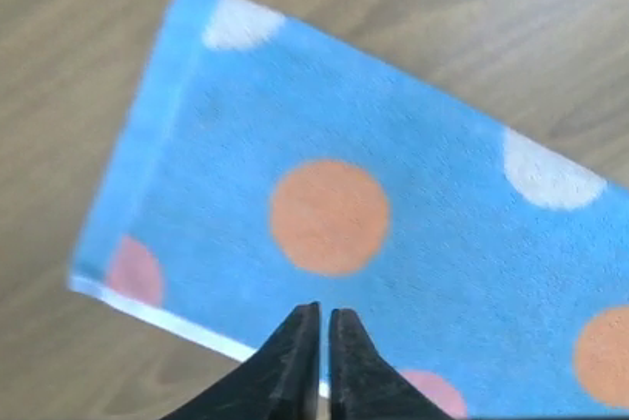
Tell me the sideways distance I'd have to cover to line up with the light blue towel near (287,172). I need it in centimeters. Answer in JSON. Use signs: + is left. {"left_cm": 1.7}
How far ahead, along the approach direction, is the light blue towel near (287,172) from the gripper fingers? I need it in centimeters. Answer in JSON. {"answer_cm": 8.7}
